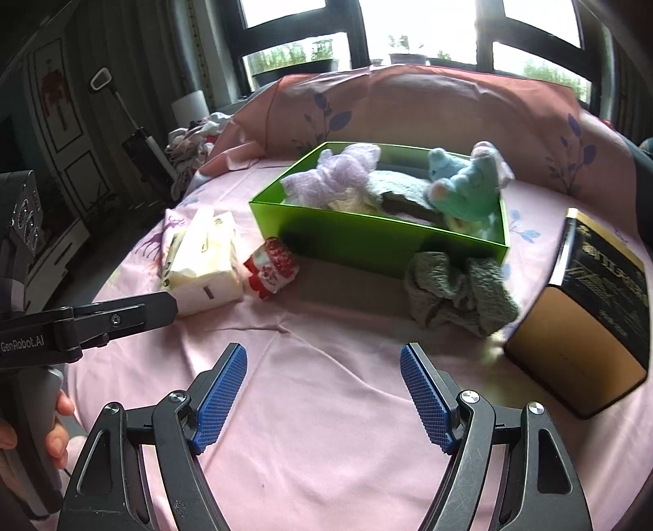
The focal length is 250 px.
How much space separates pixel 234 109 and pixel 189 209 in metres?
0.988

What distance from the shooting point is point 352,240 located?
0.798ft

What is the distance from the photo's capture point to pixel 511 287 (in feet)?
0.709

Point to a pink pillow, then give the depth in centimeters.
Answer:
[408, 106], 41.8 centimeters

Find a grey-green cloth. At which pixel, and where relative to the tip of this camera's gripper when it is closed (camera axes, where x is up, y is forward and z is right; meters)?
(457, 294), offset (0.024, 0.051, 0.105)

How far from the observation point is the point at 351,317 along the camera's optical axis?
0.229 meters

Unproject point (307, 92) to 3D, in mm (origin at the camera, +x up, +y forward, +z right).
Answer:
(449, 482, -41)

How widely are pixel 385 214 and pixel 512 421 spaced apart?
21.0cm

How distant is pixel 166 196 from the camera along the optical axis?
114.7 cm

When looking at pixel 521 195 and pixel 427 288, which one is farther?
pixel 521 195

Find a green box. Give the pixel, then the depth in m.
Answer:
[367,241], 0.234 m

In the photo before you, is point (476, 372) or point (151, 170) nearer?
point (476, 372)

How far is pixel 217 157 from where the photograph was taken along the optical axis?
0.528 m

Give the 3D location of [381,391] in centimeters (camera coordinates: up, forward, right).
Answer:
(-8.6, 17.6, 4.4)

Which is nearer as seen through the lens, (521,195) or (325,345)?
(325,345)

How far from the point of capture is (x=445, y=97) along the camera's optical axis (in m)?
0.377

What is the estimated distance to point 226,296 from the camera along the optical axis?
10.17 inches

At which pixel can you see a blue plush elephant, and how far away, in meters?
(461,192), 0.223 meters

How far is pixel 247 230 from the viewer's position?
14.13 inches

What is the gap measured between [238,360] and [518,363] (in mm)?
216

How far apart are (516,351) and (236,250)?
320 millimetres

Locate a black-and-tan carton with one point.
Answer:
[592, 319]

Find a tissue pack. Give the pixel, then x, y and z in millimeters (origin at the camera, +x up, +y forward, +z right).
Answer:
[204, 262], at (18, 239, -124)
